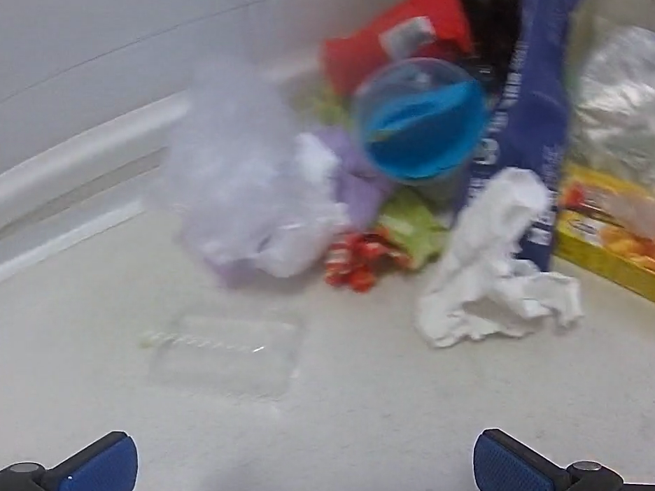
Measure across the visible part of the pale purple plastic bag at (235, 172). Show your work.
Physical size ≈ 9.8 cm
Edge pixels: (184, 113), (313, 262)
Size in pixels = √((313 − 184)² + (262 − 113)²) = 197 px
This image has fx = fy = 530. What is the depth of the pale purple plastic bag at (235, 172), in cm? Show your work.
Distance = focal length × physical size ÷ size in pixels = 530 × 9.8 ÷ 197 = 26.4 cm
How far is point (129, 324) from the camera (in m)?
0.277
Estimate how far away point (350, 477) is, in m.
0.205
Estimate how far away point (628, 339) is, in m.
0.230
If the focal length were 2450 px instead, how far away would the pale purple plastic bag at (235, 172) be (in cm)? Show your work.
Distance = focal length × physical size ÷ size in pixels = 2450 × 9.8 ÷ 197 = 121.9 cm
